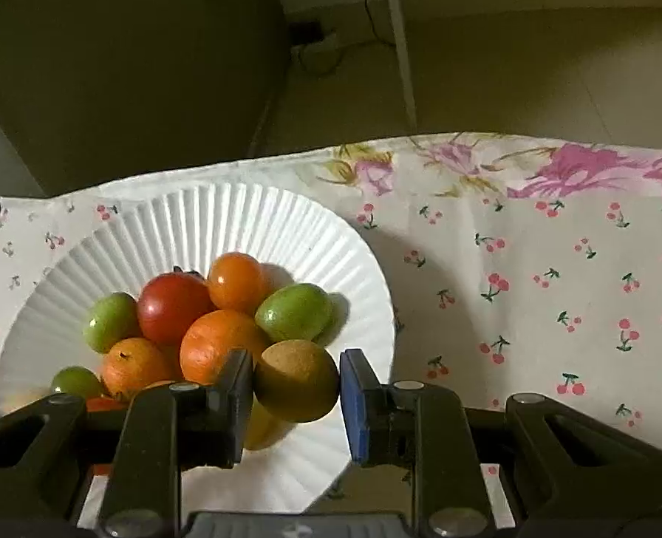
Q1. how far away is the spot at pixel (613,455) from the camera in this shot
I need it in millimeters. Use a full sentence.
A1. The camera sees the spot at pixel (613,455) at a depth of 72 mm.

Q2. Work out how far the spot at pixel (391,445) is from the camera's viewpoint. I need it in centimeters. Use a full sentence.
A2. The spot at pixel (391,445) appears at a camera distance of 9.9 cm.

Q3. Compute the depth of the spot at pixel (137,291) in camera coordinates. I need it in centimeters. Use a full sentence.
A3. Relative to the camera, the spot at pixel (137,291) sits at a depth of 30.0 cm.

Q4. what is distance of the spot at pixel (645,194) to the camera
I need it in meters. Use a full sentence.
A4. In this image, the depth of the spot at pixel (645,194) is roughly 0.296 m.

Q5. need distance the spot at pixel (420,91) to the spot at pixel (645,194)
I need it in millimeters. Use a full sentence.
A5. Measured in 3D, the distance from the spot at pixel (420,91) to the spot at pixel (645,194) is 715 mm.

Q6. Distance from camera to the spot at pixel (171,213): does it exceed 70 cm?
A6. no

